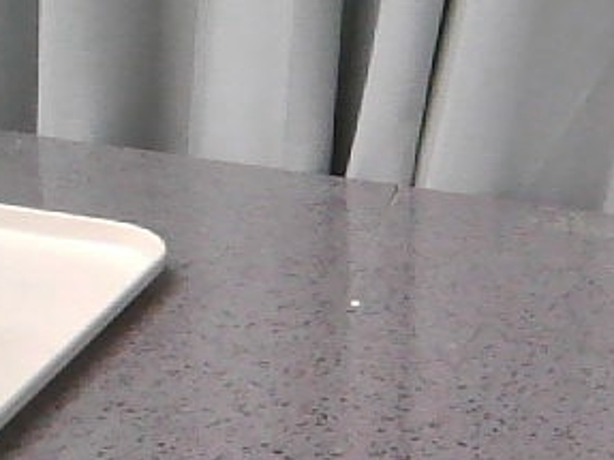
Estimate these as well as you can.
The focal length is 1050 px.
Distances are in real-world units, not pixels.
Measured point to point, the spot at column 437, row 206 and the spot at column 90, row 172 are 199 millimeters apart.
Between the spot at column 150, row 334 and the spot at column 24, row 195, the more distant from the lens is the spot at column 24, row 195.
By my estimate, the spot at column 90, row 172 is 613 millimeters from the camera.
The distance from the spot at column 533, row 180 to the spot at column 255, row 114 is 177 millimeters.
